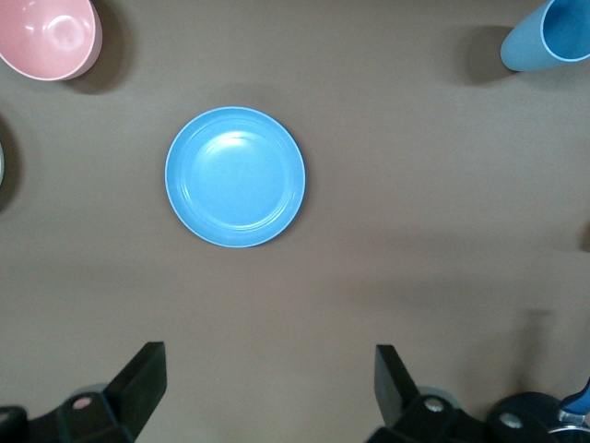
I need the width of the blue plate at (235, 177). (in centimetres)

about 20.1 centimetres

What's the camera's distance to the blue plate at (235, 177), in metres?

about 0.523 metres

